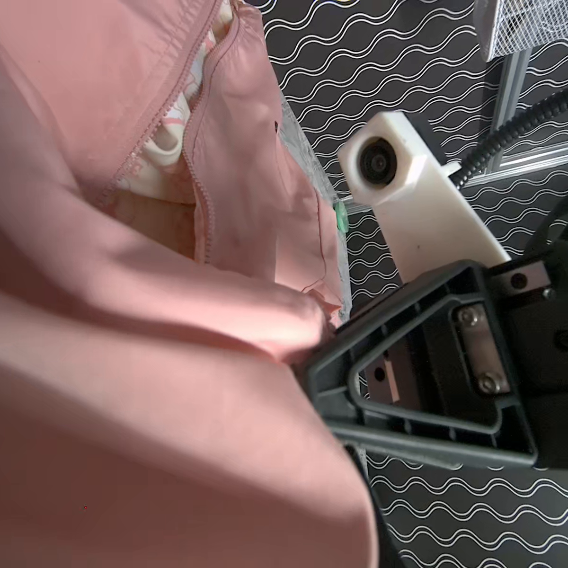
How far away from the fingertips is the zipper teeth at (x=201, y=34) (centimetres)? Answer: 23.4 centimeters
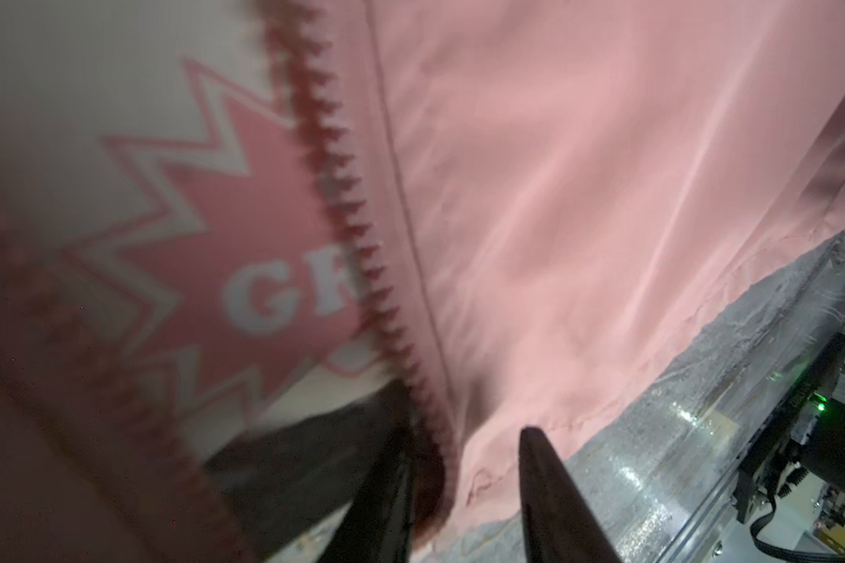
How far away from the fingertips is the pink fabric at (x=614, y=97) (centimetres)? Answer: 8.2 centimeters
